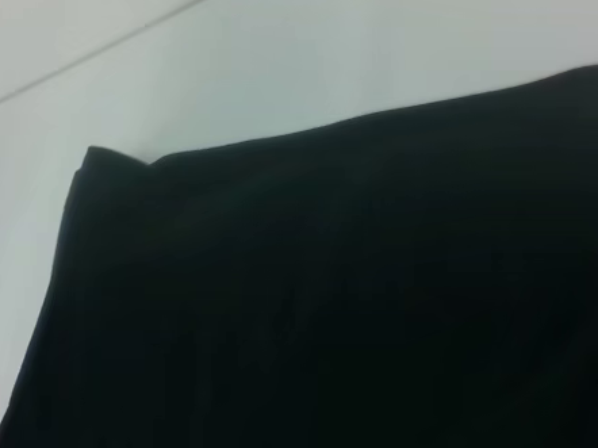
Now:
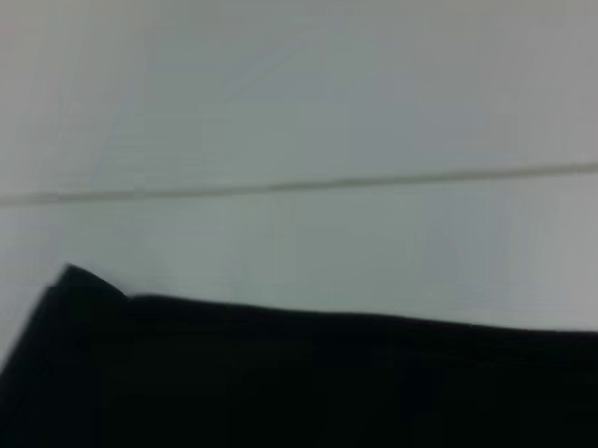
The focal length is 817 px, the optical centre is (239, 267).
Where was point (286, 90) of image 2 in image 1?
out of view
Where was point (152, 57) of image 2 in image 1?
out of view
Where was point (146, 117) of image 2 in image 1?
out of view
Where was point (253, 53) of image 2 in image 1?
out of view
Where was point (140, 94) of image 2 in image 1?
out of view
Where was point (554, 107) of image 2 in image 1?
out of view
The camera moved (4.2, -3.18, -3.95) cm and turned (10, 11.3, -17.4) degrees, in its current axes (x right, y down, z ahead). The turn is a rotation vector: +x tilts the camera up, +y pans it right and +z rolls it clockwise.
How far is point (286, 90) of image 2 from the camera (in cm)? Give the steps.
Match in image 1: out of view, so can't triangulate
Depth ≈ 41.1 cm
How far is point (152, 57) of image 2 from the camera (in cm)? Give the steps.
Match in image 1: out of view, so can't triangulate
Depth ≈ 48.8 cm
